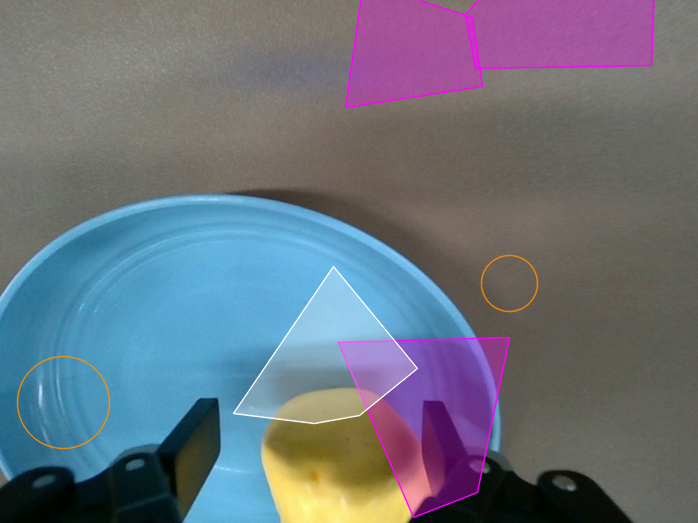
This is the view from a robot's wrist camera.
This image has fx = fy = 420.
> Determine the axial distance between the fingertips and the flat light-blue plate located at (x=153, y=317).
0.013 m more.
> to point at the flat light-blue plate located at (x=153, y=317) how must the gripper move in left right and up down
Slide 0.070 m left and 0.036 m up.
